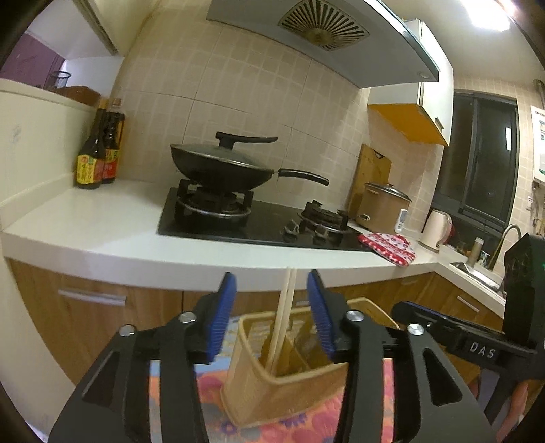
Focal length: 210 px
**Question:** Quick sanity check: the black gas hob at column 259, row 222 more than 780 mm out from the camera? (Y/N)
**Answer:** N

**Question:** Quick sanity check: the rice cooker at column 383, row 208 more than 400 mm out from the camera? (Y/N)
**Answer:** Y

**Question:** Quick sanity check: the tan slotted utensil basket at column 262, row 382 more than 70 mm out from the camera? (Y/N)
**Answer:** Y

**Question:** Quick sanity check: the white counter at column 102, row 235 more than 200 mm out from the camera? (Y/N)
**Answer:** Y

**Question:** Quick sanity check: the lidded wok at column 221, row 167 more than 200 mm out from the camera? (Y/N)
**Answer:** Y

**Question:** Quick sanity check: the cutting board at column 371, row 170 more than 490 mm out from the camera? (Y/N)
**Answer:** Y

